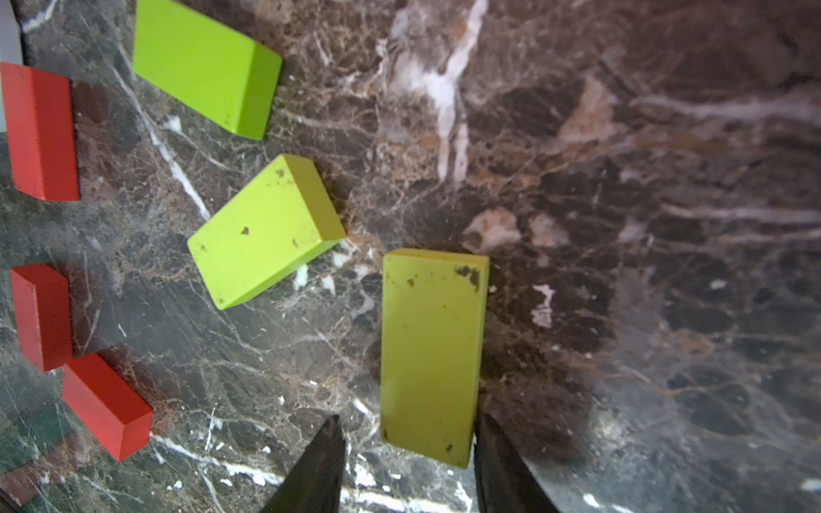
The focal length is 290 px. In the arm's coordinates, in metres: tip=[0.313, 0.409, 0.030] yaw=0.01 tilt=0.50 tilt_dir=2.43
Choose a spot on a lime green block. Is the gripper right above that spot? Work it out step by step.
Lime green block: pixel (431, 355)
Going straight down, the gripper lands at: (408, 427)
Error right in the picture ≈ 0.008 m
Error up in the picture ≈ 0.027 m
Picture right, in the arm's axes = (cos(yaw), sin(yaw)) = (cos(0.01), sin(0.01)) = (1.000, 0.010)
Picture up, in the arm's axes = (-sin(yaw), cos(yaw)) = (-0.010, 1.000)
Move = error right · picture right + error up · picture up = 0.008 · (1.000, 0.010) + 0.027 · (-0.010, 1.000) = (0.008, 0.027) m
Target = tip + move = (0.313, 0.409) + (0.008, 0.027) = (0.321, 0.436) m
Length of the move = √(0.008² + 0.027²) = 0.028 m
Lined up (within 0.02 m)? 0.028 ≥ 0.02, so no
